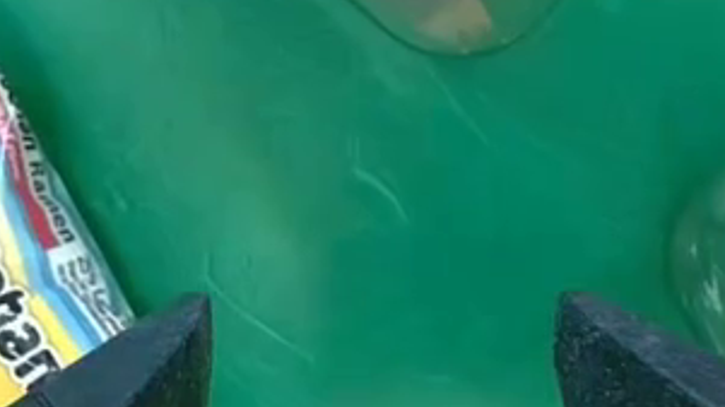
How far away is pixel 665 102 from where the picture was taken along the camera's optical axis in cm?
21.7

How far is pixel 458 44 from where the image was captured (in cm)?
22.6

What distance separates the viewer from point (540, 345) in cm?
21.9

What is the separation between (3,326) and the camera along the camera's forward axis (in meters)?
0.197

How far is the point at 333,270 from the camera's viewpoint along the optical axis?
0.229 m

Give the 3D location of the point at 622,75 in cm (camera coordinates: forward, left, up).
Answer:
(21.9, -7.2, 3.5)

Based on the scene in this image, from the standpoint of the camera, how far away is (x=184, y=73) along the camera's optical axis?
0.787ft

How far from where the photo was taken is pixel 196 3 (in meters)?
0.240

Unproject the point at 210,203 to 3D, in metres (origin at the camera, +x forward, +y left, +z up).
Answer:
(0.236, 0.046, 0.000)

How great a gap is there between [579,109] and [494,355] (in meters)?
0.072

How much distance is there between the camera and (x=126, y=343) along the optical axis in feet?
0.279

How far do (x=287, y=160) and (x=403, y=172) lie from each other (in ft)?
0.114

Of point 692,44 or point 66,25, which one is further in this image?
point 66,25

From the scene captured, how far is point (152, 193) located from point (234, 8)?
6.2 centimetres

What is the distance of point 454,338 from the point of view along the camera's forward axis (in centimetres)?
22.3

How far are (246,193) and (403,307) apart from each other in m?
0.057

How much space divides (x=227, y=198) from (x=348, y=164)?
3.8cm

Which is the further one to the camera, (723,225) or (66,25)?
(66,25)

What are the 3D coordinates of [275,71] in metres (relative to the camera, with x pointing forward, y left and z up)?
(0.235, 0.026, 0.040)

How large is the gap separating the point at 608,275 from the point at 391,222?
0.202 feet
